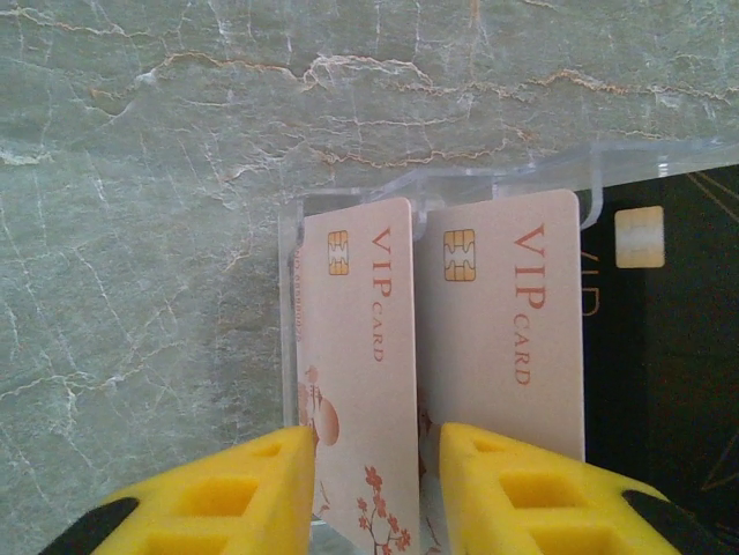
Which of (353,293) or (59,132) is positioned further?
(59,132)

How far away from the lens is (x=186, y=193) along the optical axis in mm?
135

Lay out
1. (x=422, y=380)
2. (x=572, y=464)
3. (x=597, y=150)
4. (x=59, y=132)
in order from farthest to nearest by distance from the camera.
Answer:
(x=597, y=150)
(x=59, y=132)
(x=422, y=380)
(x=572, y=464)

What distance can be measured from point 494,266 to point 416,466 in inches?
1.67

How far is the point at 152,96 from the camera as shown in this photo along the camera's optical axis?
0.437ft

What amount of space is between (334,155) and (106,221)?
0.230ft

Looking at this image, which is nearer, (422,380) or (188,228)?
(422,380)

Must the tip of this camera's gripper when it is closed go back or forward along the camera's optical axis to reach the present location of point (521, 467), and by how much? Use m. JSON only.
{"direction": "back", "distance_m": 0.022}

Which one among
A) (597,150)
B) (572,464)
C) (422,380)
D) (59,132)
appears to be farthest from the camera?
(597,150)

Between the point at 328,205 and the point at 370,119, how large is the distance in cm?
3.1

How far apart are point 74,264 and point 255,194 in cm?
5.6

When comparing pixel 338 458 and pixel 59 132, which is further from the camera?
pixel 59 132

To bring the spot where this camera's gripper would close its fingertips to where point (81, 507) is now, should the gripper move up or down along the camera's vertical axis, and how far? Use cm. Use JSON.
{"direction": "down", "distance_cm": 3.3}

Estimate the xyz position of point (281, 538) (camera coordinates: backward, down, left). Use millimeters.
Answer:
(-64, 38, 13)

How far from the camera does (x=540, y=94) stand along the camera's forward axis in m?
0.155

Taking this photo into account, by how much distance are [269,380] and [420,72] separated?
110 mm

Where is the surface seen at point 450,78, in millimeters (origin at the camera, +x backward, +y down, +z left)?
(-149, -65, -26)

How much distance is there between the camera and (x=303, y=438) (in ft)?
0.273

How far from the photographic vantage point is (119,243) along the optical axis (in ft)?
0.432

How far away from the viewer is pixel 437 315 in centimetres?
9.8

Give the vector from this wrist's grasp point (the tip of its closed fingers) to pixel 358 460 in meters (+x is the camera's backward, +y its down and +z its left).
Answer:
(-0.009, 0.007, 0.004)

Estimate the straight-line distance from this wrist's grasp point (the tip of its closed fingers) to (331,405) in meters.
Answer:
0.020

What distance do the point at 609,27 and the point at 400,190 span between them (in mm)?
99

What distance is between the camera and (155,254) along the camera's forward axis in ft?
0.438

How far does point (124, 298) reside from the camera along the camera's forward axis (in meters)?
0.132

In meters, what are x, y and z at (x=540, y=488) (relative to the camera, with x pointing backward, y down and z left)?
(-0.071, 0.034, -0.027)

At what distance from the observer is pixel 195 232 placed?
136 mm
